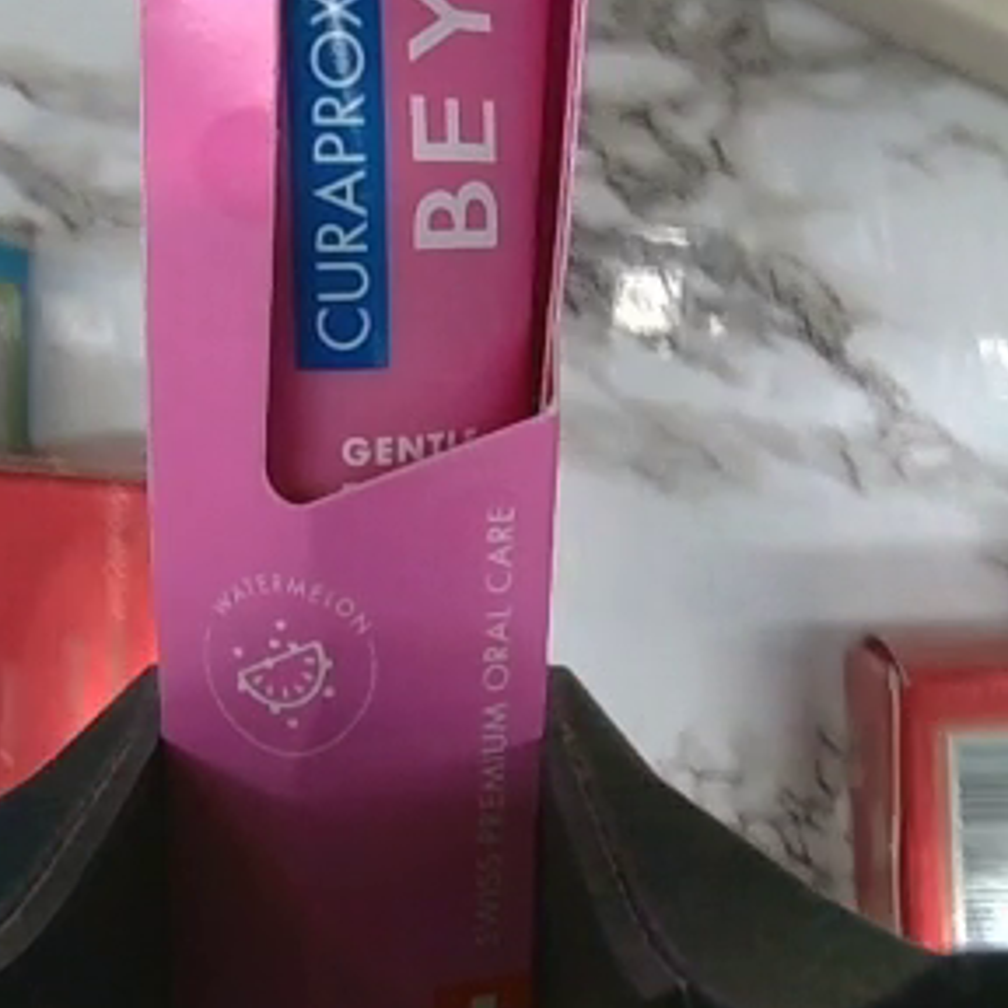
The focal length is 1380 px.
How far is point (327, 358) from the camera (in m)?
0.113
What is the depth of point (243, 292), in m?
0.108
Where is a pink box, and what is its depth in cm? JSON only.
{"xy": [362, 15], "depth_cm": 10.9}
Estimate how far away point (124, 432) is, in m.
0.265
